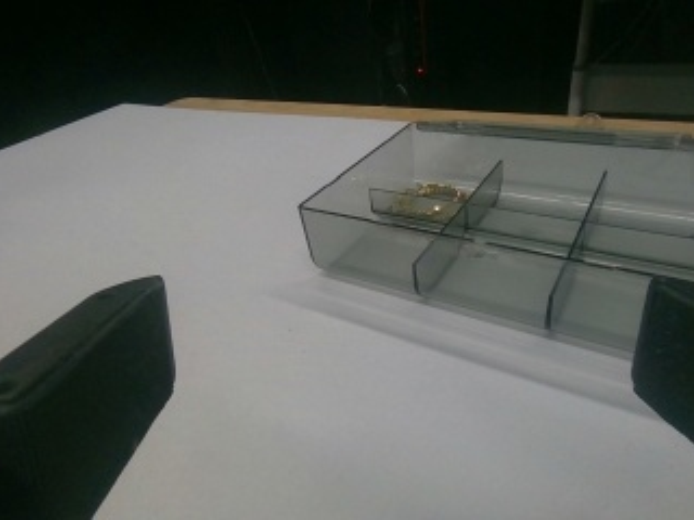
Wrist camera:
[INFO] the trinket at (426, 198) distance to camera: 30.1 centimetres.
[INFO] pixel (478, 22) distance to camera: 182.9 centimetres.
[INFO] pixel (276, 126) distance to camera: 49.6 centimetres.
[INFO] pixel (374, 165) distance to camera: 27.8 centimetres.
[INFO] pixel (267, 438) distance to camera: 17.5 centimetres.
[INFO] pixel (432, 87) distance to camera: 211.7 centimetres.
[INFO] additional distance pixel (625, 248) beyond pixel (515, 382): 3.6 centimetres.
